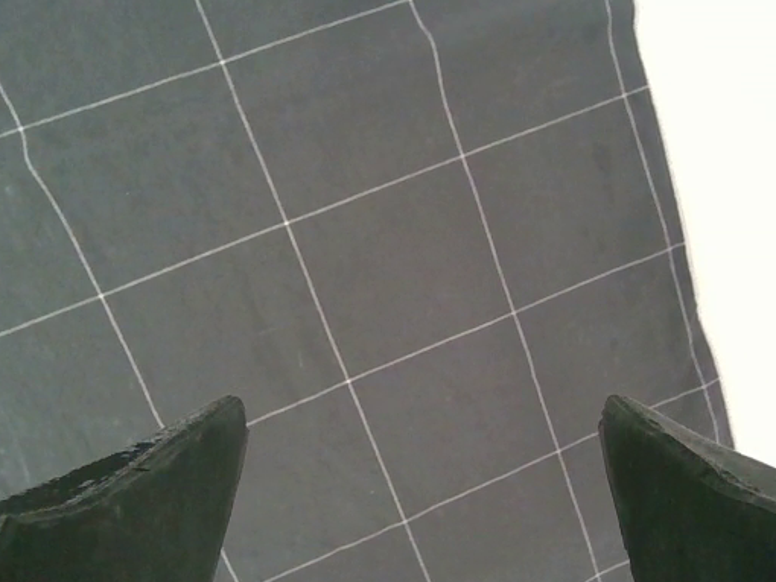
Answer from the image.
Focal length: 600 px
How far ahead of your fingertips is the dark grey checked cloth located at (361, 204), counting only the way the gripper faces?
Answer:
16.3 centimeters in the pointing direction.
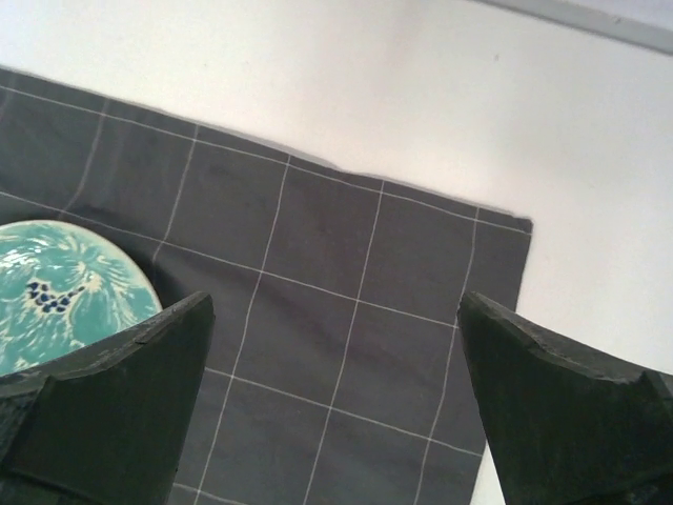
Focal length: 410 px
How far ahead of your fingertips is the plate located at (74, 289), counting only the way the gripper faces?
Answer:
10.9 centimeters in the pointing direction.
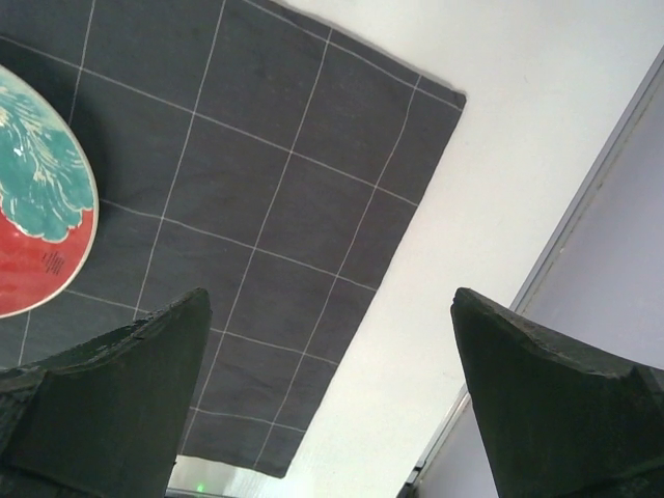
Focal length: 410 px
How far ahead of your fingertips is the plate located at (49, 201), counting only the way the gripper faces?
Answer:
15.7 centimeters in the pointing direction.
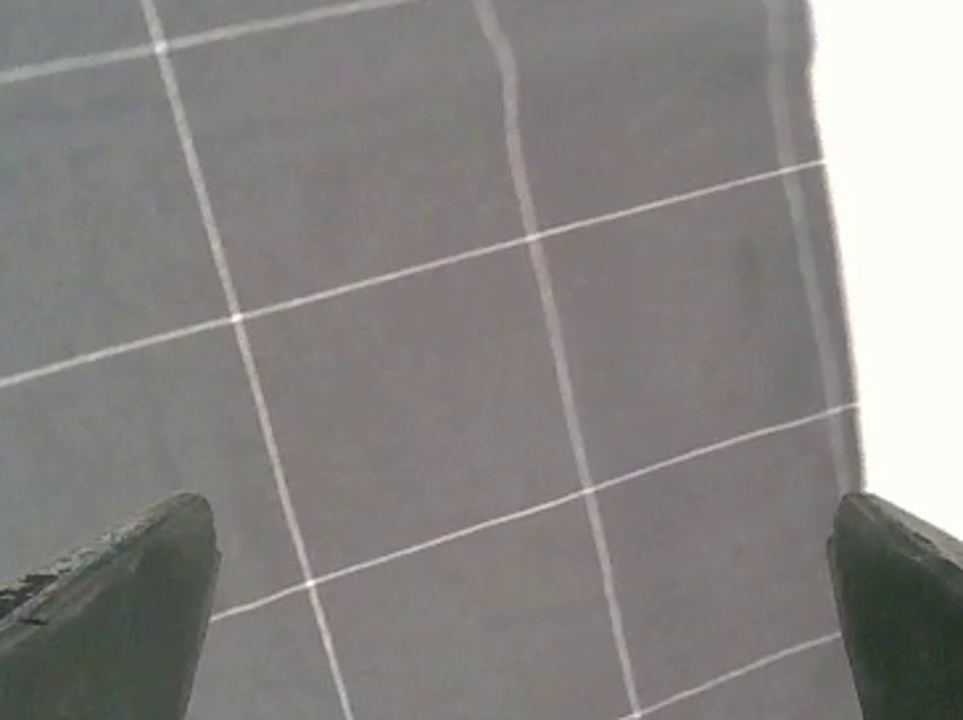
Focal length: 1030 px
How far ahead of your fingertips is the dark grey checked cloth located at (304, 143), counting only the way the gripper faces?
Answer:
17.4 centimeters in the pointing direction.
